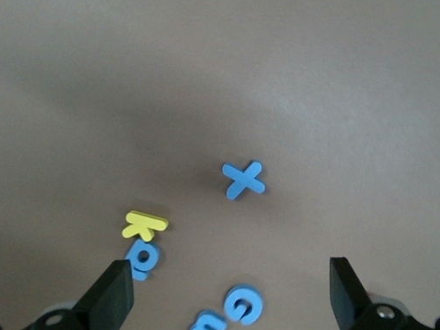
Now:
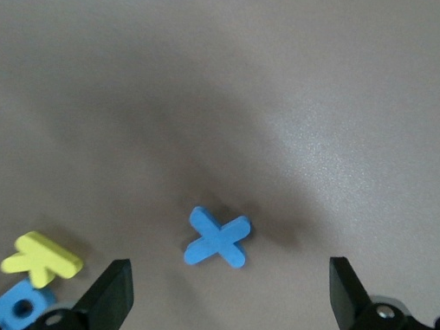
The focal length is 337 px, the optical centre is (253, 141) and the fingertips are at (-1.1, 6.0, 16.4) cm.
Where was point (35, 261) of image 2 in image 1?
[141, 226]
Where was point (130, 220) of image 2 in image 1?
[186, 185]
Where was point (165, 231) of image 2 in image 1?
[210, 185]
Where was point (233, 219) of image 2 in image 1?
[250, 164]
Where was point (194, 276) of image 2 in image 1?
[237, 207]
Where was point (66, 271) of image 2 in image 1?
[160, 227]
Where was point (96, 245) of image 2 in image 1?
[171, 206]
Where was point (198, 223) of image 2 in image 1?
[229, 172]
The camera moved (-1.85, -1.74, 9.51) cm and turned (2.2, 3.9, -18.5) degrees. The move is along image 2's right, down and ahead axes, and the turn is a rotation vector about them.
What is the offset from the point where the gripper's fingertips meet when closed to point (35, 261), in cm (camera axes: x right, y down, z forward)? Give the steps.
In image 1: (141, 226)
Lens distortion: small
Corrected for the turn = (141, 226) rotated by (-2.2, -3.9, 18.5) degrees = (90, 197)
Shift in y = 197 - 261 = -64 px
Pixels from centre = 197 - 141 = 56 px
Depth = (focal length · move down - pixels from centre · move ahead) / shift = (337 · (-1.74) - 56 · 9.51) / (-64) = (-586.38 - 532.56) / (-64) = -1118.94 / (-64) = 17.5 cm
Right of the camera ≈ -11.5 cm
Down from the camera ≈ 6.3 cm
From the fingertips = (right, down, depth) - fingertips = (-11.5, 6.3, 17.5) - (-1.1, 6.0, 16.4) = (-10.4, 0.3, 1.1) cm
If I closed now, would that point be between the fingertips? no
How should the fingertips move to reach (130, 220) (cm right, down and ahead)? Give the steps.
In image 1: (186, 185)
Lens distortion: small
Corrected for the turn = (186, 185) rotated by (-2.2, -3.9, 18.5) degrees = (149, 171)
Shift in y = 171 - 220 = -49 px
Pixels from centre = 171 - 141 = 30 px
Depth = (focal length · move down - pixels from centre · move ahead) / shift = (337 · (-1.74) - 30 · 9.51) / (-49) = (-586.38 - 285.3) / (-49) = -871.68 / (-49) = 17.8 cm
Right of the camera = (x - centre x) · depth / focal length = (130 - 253) · 17.8 / 337 = -6.5 cm
Down from the camera = (y - centre y) · depth / focal length = (220 - 141) · 17.8 / 337 = 4.2 cm
From the fingertips = (right, down, depth) - fingertips = (-6.5, 4.2, 17.8) - (-1.1, 6.0, 16.4) = (-5.4, -1.8, 1.4) cm
If I closed now, would that point be between the fingertips? no
